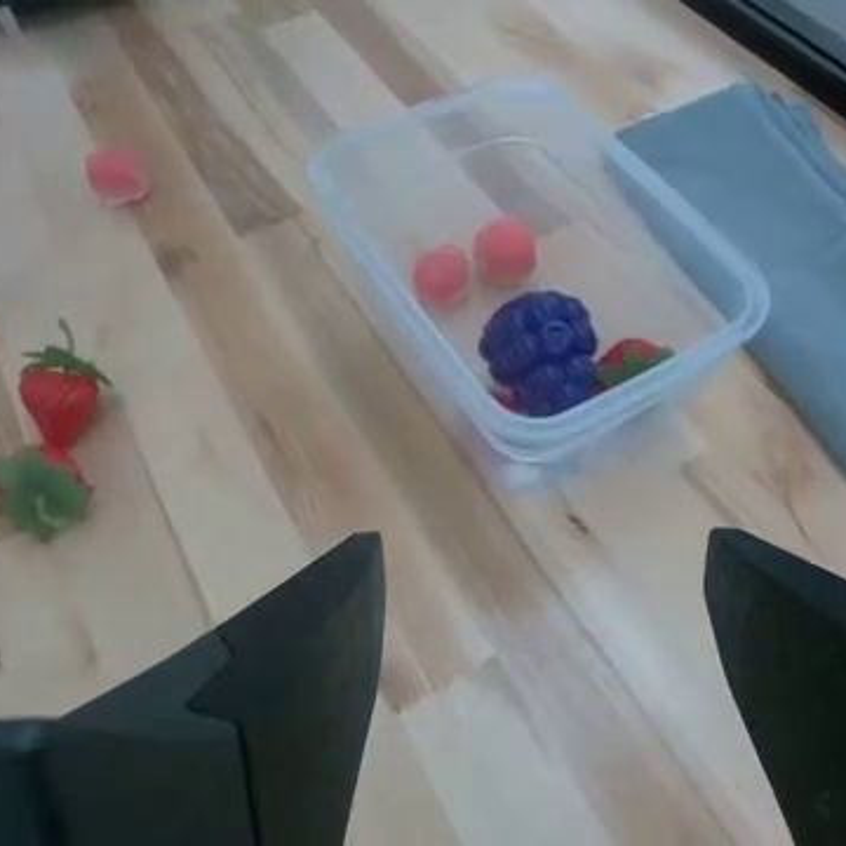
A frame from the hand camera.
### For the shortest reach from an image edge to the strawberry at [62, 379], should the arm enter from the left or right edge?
left

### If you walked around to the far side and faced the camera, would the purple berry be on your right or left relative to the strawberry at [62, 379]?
left

